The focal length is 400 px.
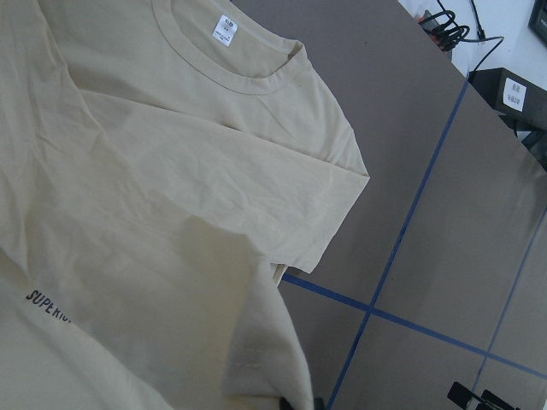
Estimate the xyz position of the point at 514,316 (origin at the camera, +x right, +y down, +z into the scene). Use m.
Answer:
(0.526, 0.238, 0.865)

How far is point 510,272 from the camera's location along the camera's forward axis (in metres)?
0.822

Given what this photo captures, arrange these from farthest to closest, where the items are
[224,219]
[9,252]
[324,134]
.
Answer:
[324,134] > [224,219] > [9,252]

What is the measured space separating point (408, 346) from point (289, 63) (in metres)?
0.503

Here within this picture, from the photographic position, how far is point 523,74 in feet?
2.938

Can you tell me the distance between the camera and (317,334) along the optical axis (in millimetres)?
559

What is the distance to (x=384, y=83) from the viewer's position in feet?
1.800

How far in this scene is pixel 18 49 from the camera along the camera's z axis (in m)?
0.324

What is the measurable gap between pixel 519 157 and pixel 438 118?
26.6 cm

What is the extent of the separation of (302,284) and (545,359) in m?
0.845

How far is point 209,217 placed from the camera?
0.434 metres

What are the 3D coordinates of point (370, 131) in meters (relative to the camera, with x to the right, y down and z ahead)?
(0.133, -0.106, 0.550)

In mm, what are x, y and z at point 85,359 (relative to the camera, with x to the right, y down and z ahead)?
(-181, 147, 383)

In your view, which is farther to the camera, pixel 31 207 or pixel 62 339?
pixel 62 339

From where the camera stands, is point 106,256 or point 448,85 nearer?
point 106,256

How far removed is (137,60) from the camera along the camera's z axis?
14.74 inches

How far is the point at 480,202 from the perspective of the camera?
28.44 inches

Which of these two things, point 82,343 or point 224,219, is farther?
point 224,219

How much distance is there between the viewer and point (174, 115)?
1.305 feet

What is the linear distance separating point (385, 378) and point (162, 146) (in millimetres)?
525

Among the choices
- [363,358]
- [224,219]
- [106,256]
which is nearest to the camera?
[106,256]

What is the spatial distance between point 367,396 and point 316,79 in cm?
49.8

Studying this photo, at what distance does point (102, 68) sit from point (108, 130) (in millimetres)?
55
